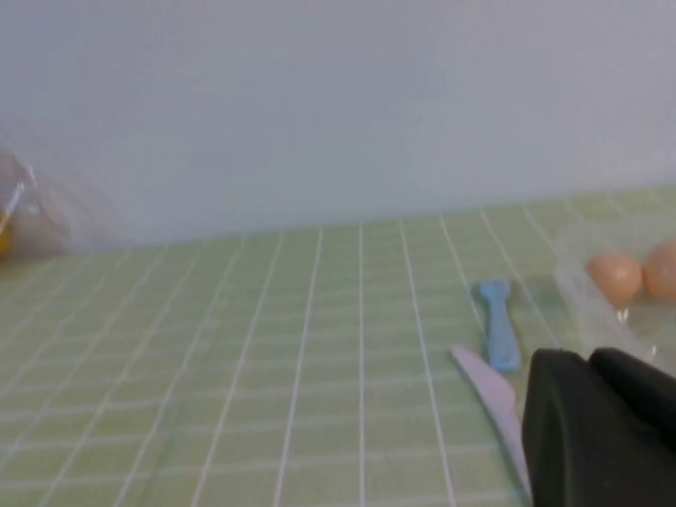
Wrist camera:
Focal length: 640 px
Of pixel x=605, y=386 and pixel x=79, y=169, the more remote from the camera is pixel x=79, y=169.
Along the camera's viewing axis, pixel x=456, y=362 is 0.452 meters out.
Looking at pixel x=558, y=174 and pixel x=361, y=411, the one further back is pixel x=558, y=174.
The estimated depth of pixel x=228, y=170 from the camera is 0.740 meters.
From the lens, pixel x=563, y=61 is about 0.682 meters away.
